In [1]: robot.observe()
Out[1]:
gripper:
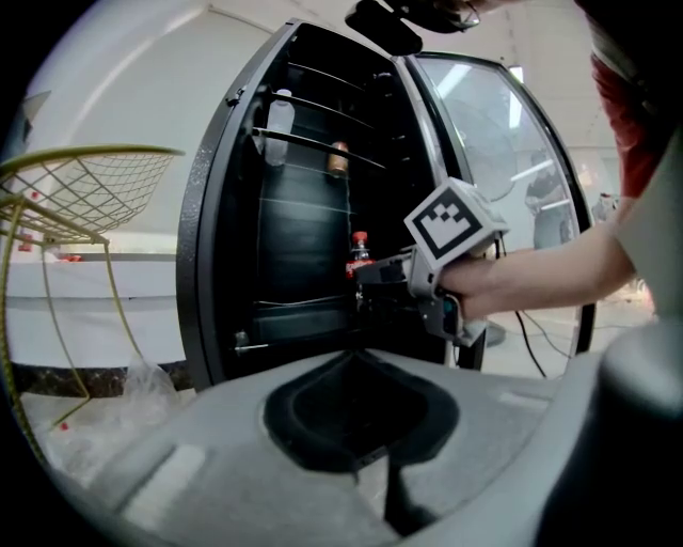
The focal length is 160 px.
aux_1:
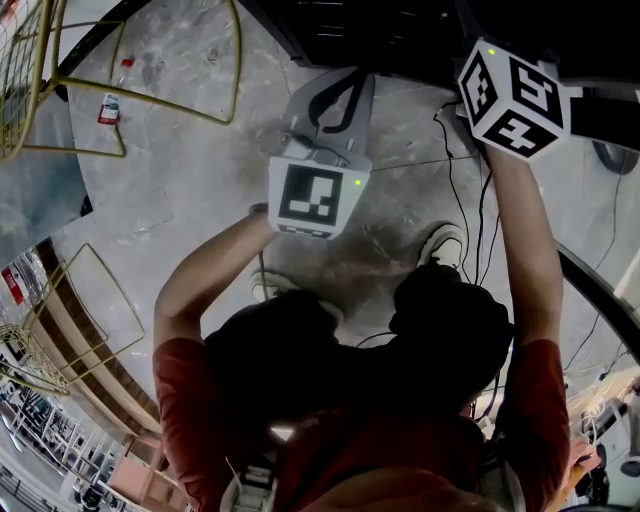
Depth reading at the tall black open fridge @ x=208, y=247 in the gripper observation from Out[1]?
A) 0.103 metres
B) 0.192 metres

A

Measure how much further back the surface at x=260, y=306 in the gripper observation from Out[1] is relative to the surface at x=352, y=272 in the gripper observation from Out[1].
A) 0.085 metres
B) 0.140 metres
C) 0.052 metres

A

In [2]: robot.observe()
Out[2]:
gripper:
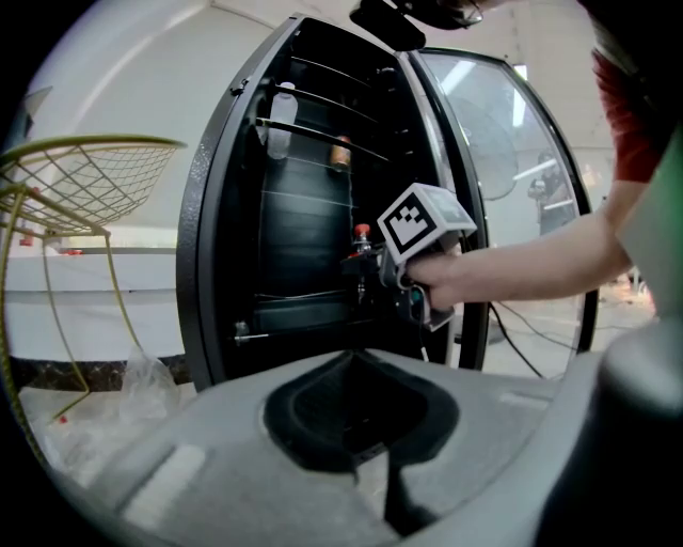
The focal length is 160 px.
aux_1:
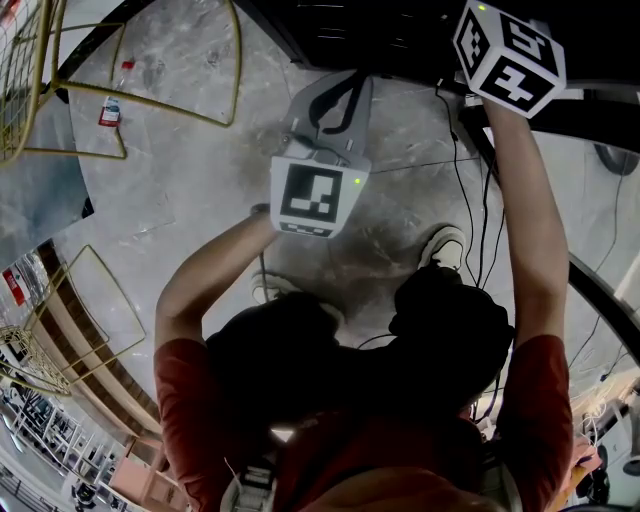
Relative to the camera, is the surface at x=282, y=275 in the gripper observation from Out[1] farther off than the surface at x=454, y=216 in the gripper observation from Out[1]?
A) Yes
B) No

A

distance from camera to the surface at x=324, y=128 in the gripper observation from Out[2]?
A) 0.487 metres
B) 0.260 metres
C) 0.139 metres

A

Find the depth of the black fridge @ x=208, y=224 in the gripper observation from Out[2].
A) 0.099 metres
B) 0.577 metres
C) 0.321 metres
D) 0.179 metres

A

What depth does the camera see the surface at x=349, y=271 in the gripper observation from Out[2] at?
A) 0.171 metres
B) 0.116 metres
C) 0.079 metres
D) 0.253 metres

D

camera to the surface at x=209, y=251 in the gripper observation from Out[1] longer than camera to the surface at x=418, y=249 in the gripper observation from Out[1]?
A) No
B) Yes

A

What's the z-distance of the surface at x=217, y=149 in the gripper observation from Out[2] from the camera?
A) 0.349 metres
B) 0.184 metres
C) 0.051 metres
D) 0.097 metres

D

